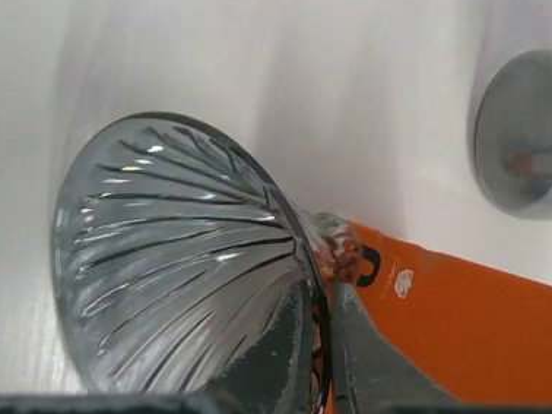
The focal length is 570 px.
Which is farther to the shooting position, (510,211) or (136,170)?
(510,211)

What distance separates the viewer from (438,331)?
17.8cm

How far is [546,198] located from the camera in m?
0.270

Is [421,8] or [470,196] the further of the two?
[470,196]

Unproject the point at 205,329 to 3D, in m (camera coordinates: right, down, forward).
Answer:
(-0.024, 0.043, 0.201)

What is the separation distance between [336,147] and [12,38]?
4.91 inches

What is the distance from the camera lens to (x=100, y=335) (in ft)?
0.646

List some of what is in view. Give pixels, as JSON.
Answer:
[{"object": "glass dripper", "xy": [170, 259]}]

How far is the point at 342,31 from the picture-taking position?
0.236 m

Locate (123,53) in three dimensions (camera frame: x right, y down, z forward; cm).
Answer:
(-5.0, -5.0, 19.5)

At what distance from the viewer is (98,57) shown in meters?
0.192

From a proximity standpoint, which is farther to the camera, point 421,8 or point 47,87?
point 421,8

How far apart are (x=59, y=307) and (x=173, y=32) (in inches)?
3.94

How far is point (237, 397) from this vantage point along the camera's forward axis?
2.99 inches

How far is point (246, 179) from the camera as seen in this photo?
200 millimetres

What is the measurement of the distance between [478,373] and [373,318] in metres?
0.054

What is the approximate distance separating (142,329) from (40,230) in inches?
1.84

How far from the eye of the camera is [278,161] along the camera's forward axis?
230 millimetres
